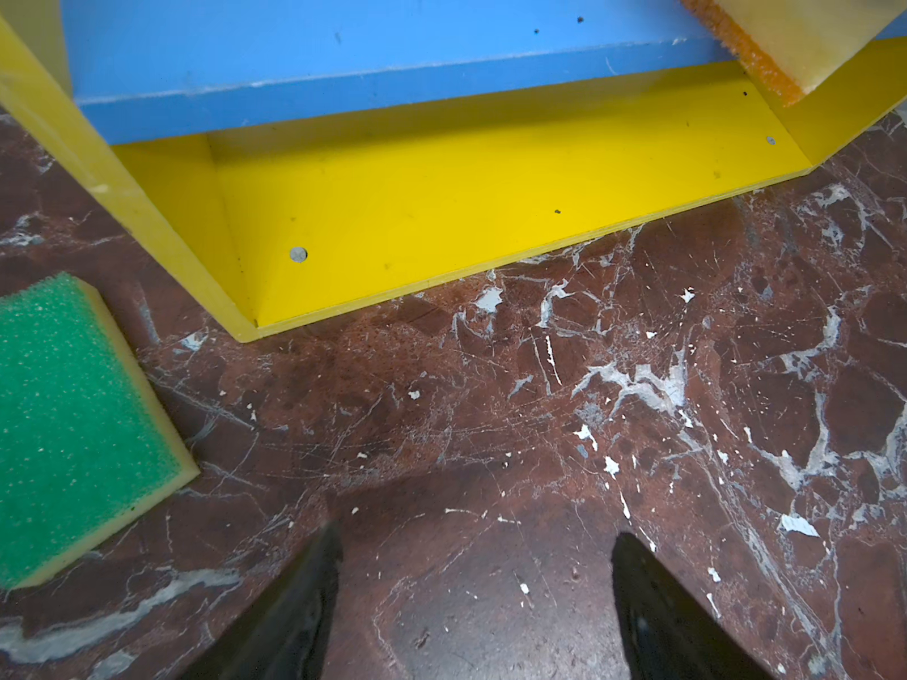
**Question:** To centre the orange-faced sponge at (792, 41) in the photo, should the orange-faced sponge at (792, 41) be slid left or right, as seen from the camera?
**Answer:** left

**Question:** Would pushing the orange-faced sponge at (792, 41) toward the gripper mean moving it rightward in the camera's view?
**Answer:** no

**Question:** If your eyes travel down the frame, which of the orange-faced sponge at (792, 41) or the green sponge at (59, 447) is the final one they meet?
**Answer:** the green sponge

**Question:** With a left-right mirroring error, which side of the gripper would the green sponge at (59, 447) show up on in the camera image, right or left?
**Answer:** right

